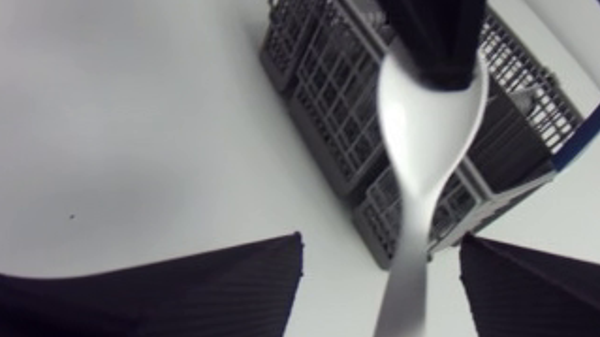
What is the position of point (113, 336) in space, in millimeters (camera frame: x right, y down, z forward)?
(-27, 24, 54)

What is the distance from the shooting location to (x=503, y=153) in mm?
267

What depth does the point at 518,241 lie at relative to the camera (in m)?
0.34

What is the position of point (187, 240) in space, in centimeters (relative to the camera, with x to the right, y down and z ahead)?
(-7.1, 4.5, 25.8)

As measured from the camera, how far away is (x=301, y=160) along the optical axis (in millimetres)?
317

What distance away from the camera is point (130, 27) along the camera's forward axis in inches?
13.09

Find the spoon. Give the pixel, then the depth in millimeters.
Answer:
[433,130], 105 millimeters

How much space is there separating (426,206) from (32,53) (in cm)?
32.4

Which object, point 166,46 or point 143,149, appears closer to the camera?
point 143,149

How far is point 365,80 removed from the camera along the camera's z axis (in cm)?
26.1

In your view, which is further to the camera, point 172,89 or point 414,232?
point 172,89

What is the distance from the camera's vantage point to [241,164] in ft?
0.98

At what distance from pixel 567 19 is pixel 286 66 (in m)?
0.57

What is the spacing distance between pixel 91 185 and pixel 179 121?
0.08 metres

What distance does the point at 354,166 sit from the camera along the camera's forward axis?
0.29m

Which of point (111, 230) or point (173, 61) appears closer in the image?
point (111, 230)

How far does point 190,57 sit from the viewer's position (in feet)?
1.10

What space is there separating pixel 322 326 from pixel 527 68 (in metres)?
0.25
